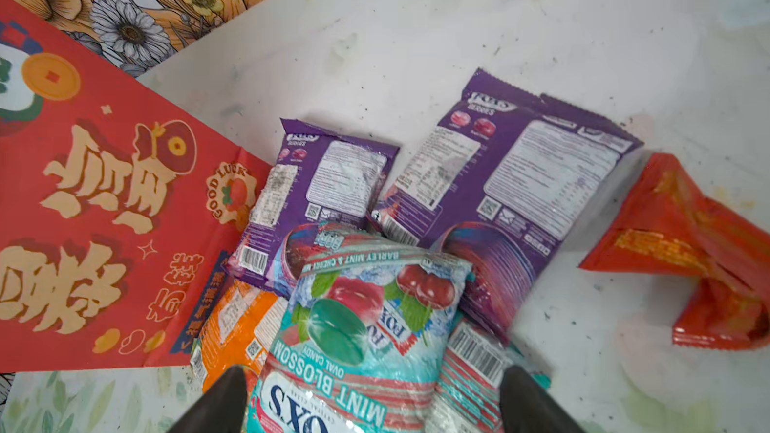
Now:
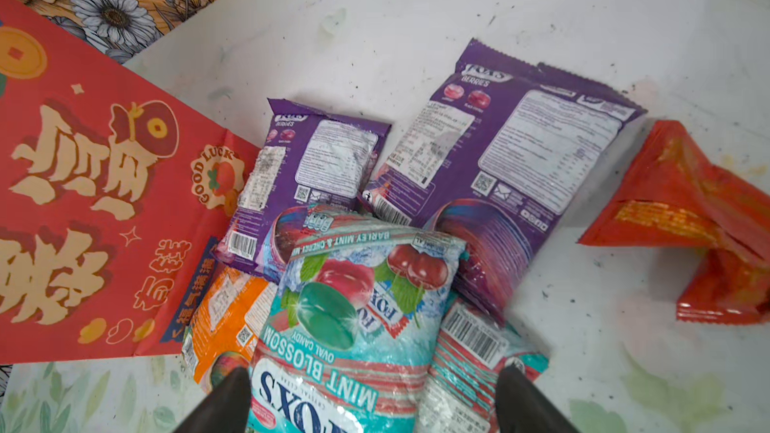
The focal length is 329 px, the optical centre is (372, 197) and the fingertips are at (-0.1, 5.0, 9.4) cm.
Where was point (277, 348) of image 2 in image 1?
[288, 362]
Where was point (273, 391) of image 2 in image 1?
[283, 404]
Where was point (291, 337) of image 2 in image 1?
[301, 352]
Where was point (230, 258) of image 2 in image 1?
[240, 272]
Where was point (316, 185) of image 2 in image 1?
[327, 203]
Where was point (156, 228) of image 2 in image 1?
[171, 242]
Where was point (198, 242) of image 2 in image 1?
[210, 256]
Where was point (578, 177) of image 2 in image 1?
[578, 205]
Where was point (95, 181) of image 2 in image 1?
[117, 196]
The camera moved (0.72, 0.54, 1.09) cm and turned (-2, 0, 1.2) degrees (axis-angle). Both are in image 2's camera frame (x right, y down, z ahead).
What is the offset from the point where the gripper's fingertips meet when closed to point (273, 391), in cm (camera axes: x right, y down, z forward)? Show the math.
Match in image 1: (283, 404)
Lens distortion: small
With the camera's turn undone = (283, 404) rotated by (2, 0, -1.2) degrees = (289, 390)
Parallax in x = 289 - 273 = 16 px
Pixels from centre = 289 - 372 = -83 px
Depth = (focal length * move right - pixels from centre * move ahead) / parallax = (329 * 0.72 - (-83) * 1.09) / 16 = (236.88 - (-90.47)) / 16 = 327.35 / 16 = 20.5 cm
Right of the camera ≈ -6.2 cm
Down from the camera ≈ 11.2 cm
Offset = (right, down, depth) - fingertips = (-6.2, 11.2, 20.5) - (-0.1, 5.0, 9.4) = (-6.1, 6.2, 11.1) cm
Is that point where the fingertips would close? no
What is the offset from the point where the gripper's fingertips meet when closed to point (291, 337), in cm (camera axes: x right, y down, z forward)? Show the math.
Match in image 1: (301, 352)
Lens distortion: small
With the camera's turn undone = (301, 352) rotated by (2, 0, -1.2) degrees = (305, 340)
Parallax in x = 305 - 291 = 14 px
Pixels from centre = 305 - 372 = -67 px
Depth = (focal length * move right - pixels from centre * move ahead) / parallax = (329 * 0.72 - (-67) * 1.09) / 14 = (236.88 - (-73.03)) / 14 = 309.91 / 14 = 22.1 cm
Right of the camera ≈ -5.5 cm
Down from the camera ≈ 8.8 cm
Offset = (right, down, depth) - fingertips = (-5.5, 8.8, 22.1) - (-0.1, 5.0, 9.4) = (-5.4, 3.8, 12.7) cm
Is that point where the fingertips would close? no
